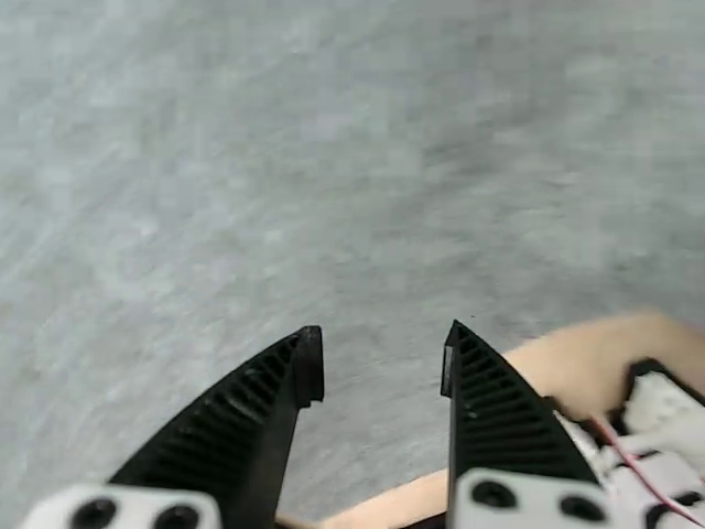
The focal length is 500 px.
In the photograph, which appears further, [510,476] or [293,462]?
[293,462]

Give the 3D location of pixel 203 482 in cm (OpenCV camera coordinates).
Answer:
(-2.2, 3.6, 8.1)

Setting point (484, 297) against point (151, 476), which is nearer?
point (151, 476)

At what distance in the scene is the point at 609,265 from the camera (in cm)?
23.0

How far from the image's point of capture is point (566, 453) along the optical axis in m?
0.085

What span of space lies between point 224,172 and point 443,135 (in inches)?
3.76

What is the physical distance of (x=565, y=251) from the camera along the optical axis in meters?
0.228

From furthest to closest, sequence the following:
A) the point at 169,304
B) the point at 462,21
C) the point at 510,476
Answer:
the point at 169,304, the point at 462,21, the point at 510,476

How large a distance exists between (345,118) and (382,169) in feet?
0.088

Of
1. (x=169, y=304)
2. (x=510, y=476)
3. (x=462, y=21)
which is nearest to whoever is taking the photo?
(x=510, y=476)

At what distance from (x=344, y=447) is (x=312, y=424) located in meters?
0.022

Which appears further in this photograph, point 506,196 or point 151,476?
point 506,196

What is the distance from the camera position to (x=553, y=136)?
21.1cm

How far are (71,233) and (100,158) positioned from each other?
39 millimetres

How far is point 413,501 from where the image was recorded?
27.8 cm

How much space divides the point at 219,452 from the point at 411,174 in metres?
0.156

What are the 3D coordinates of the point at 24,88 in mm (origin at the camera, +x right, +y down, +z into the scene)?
(-130, -70, 207)

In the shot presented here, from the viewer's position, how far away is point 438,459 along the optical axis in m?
0.269

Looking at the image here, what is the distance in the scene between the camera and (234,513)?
0.249 feet

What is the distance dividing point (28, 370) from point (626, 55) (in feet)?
1.012

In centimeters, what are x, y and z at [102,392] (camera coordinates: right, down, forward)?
(-12.1, 6.8, 25.6)

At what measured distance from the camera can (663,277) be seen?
0.232 metres

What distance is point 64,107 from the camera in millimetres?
210
